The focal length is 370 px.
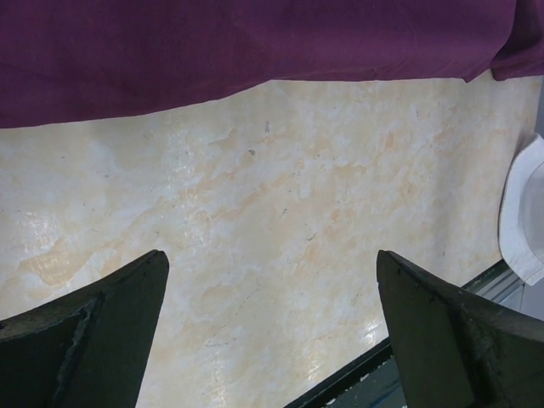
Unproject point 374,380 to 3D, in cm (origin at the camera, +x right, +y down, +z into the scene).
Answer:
(14.5, 25.0, 51.8)

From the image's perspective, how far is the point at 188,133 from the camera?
0.274 meters

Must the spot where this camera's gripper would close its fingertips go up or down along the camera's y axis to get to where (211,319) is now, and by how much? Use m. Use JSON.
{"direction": "down", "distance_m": 0.083}

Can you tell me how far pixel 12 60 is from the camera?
17.8 cm

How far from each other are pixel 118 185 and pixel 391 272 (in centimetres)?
19.8

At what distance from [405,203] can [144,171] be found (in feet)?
1.096

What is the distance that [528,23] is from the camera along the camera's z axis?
39.8 centimetres

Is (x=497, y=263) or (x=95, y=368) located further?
(x=497, y=263)

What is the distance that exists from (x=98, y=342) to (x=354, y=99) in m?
0.341

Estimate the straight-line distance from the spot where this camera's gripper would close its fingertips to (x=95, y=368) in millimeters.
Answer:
78

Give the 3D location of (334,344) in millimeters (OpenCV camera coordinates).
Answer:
(76, 171, 446)

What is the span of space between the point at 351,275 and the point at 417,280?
34.1 cm

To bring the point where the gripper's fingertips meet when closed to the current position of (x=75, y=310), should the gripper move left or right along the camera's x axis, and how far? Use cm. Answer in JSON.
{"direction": "left", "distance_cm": 4.3}

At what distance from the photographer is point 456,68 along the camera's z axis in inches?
14.71

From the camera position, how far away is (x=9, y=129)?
208mm

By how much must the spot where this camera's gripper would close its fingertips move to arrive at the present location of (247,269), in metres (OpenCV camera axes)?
(-0.021, 0.040, 0.188)

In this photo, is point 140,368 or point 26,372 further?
point 140,368

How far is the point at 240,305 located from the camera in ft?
1.122

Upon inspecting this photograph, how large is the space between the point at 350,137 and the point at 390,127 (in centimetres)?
6.6

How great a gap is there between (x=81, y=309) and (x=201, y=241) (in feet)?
0.721

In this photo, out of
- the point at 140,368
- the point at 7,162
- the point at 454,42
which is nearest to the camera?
the point at 140,368

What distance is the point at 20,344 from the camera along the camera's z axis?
60mm

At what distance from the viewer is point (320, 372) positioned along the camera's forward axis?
0.441 meters

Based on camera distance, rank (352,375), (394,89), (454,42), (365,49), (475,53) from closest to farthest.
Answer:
(365,49) < (454,42) < (475,53) < (394,89) < (352,375)

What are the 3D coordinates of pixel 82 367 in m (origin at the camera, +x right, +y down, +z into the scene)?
(-0.042, 0.036, 0.079)

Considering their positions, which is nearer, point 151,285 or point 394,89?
point 151,285

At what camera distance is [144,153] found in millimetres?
258
